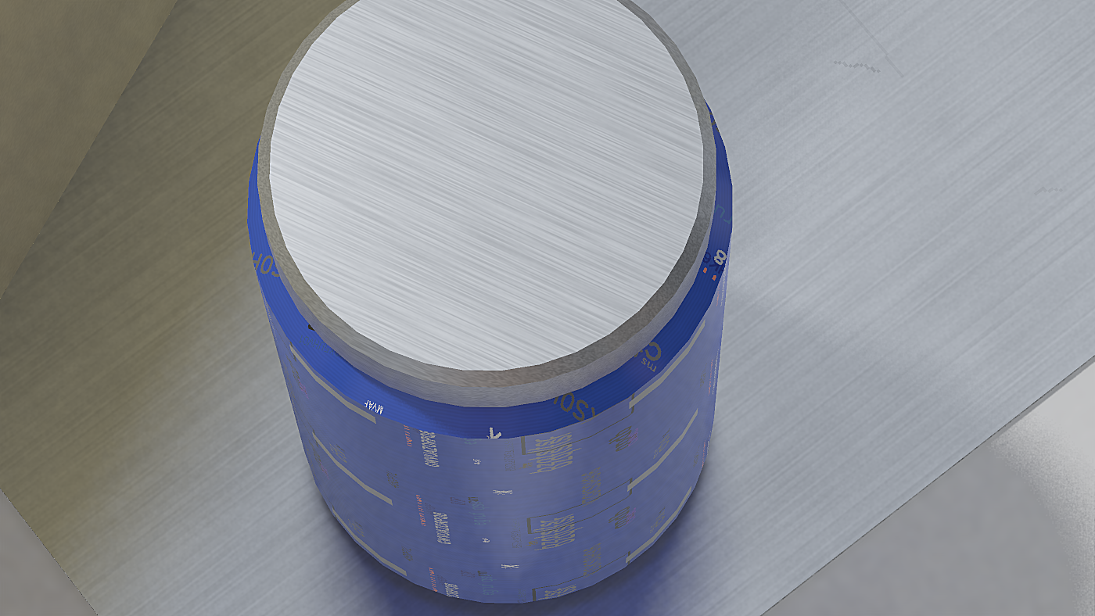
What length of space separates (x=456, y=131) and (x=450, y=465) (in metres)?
0.056

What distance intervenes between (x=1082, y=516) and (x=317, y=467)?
140mm

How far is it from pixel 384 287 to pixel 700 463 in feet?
0.436

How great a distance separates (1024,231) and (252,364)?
0.472 feet

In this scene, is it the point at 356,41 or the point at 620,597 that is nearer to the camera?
the point at 356,41

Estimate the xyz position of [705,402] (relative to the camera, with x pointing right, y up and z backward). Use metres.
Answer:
(0.026, -0.016, -0.685)

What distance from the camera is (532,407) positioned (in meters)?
0.617

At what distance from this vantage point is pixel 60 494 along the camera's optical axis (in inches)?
29.12

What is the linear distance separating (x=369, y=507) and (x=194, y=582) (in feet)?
0.192

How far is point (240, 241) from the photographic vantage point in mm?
753

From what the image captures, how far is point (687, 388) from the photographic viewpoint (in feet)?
2.136

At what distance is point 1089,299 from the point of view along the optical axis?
0.748 m

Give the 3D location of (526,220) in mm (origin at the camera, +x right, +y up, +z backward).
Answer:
(-3, 13, -609)

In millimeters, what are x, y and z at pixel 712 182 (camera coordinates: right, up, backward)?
(25, 19, -612)

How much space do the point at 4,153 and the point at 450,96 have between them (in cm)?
12.5

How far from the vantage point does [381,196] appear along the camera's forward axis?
61.0 cm

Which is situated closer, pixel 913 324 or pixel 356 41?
pixel 356 41

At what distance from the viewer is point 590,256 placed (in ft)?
1.991

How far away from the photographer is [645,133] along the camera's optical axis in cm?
61.2

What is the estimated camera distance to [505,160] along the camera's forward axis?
61.1cm

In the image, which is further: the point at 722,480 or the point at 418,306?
the point at 722,480
